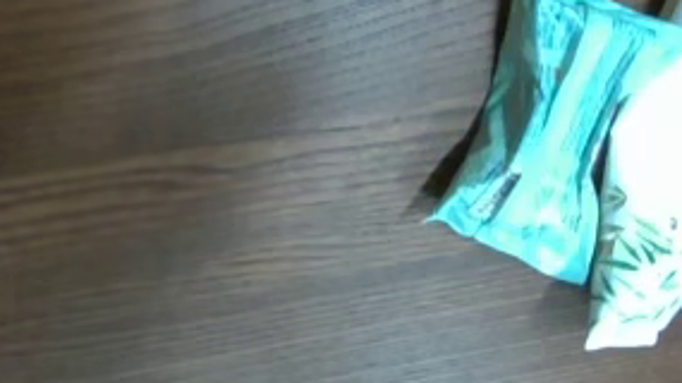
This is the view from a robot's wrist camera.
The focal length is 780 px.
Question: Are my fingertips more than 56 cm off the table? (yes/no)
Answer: no

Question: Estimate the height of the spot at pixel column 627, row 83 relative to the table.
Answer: Measured up from the table, the spot at pixel column 627, row 83 is at 4.1 cm.

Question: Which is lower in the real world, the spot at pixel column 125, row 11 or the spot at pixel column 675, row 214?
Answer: The one that's lower is the spot at pixel column 125, row 11.

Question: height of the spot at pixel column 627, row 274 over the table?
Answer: Relative to the table, the height of the spot at pixel column 627, row 274 is 3.7 cm.

